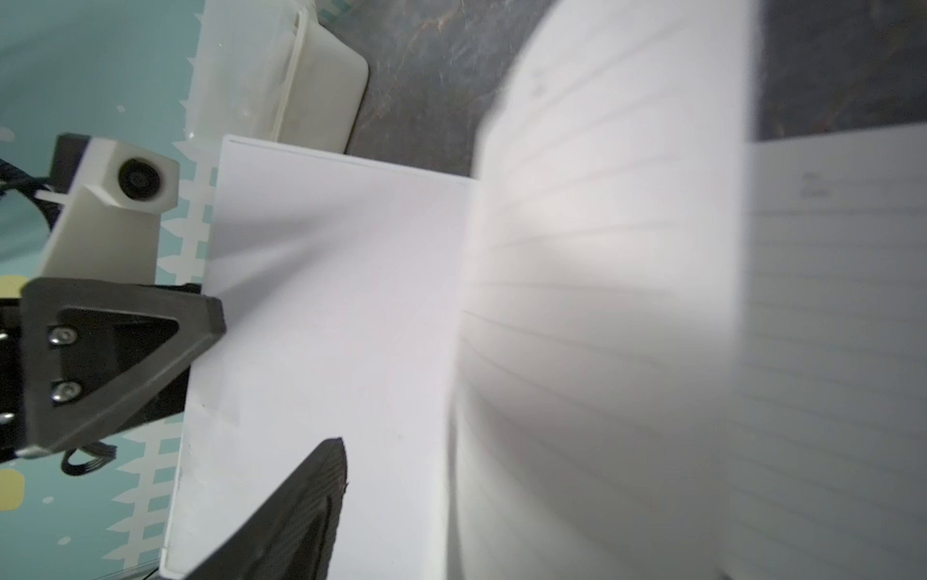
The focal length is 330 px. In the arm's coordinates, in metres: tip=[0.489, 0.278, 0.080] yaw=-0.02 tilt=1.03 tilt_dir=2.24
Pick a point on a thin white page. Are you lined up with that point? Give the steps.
Thin white page: at (828, 470)
Spot straight below the gripper: (572, 438)
Error right in the picture ≈ 0.074 m
Error up in the picture ≈ 0.002 m
Picture right, in the arm's axes = (cos(yaw), sin(yaw)) = (cos(-0.02), sin(-0.02)) = (1.000, -0.020)
Picture up, in the arm's axes = (-sin(yaw), cos(yaw)) = (0.020, 1.000)
Move = error right × picture right + error up × picture up = 0.074 × (1.000, -0.020) + 0.002 × (0.020, 1.000) = (0.074, 0.001) m
Goal = tip + move = (0.489, 0.278) + (0.074, 0.001) = (0.563, 0.279) m
Length of the move = √(0.074² + 0.001²) = 0.074 m
Lined up (within 0.02 m)? 0.074 ≥ 0.02, so no
